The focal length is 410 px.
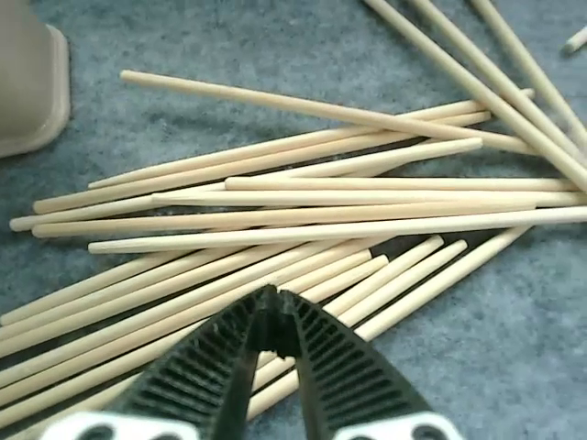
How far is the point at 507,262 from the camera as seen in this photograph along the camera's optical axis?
0.15 m

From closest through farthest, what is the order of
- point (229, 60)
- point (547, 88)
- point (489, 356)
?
point (489, 356) < point (547, 88) < point (229, 60)

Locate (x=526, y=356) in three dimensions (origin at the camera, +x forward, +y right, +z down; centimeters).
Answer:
(13.9, 7.4, 4.5)

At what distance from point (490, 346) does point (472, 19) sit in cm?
14.2

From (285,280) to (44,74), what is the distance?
15.0 cm

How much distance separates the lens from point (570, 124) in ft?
0.53

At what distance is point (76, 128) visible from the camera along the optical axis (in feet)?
0.61

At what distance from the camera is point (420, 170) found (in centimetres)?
16.5

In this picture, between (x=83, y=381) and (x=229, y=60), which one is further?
(x=229, y=60)

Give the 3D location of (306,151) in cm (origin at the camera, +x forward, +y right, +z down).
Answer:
(16.8, 0.1, -2.8)

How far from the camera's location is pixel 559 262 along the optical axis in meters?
0.15

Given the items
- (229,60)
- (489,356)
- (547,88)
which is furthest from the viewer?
(229,60)

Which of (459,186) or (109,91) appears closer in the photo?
(459,186)

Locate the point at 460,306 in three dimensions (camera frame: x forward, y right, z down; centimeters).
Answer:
(14.6, 5.5, 3.0)

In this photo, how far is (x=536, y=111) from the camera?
0.525 ft

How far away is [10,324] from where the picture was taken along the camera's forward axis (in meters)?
0.15

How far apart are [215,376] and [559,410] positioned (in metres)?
0.11

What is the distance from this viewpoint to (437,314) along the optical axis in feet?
0.48

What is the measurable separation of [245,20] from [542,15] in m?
0.14

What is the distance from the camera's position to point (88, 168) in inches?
7.07

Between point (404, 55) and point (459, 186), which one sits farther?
point (404, 55)

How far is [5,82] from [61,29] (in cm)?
6.2
